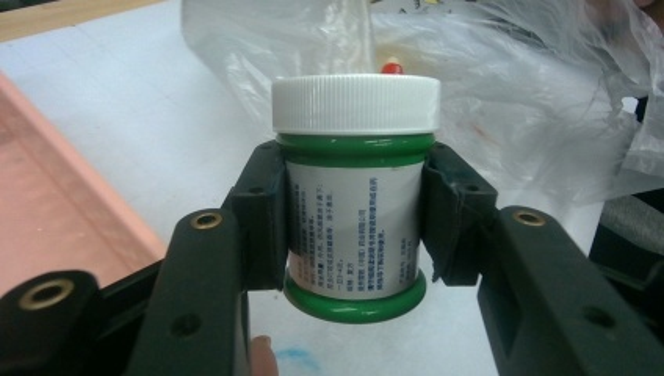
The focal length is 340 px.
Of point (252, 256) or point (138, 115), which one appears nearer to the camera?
point (252, 256)

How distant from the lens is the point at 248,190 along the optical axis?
80 millimetres

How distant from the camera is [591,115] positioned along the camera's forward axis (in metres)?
0.369

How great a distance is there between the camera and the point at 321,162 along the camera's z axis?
87 millimetres

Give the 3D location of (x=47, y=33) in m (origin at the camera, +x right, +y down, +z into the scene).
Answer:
(-0.273, -0.148, 0.324)

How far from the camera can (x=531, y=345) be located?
0.188 feet

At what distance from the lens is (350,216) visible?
0.088 meters

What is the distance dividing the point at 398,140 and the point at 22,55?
0.375 meters

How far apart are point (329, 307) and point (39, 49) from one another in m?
0.377

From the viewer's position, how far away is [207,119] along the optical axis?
0.280 m

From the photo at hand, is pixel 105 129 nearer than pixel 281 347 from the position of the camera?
No

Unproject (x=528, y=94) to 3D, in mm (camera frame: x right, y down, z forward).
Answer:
(219, -105, 377)

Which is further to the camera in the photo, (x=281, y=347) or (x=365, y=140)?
(x=281, y=347)

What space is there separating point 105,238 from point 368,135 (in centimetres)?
18.4

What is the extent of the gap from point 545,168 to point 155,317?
0.336 metres

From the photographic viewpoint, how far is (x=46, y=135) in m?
0.143

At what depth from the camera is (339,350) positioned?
0.607 feet

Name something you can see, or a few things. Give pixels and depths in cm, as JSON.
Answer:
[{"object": "white ribbed lid", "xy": [354, 104], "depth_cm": 8.2}, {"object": "jar", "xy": [354, 212], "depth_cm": 8.8}, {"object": "bag", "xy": [500, 101], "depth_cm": 36.1}]
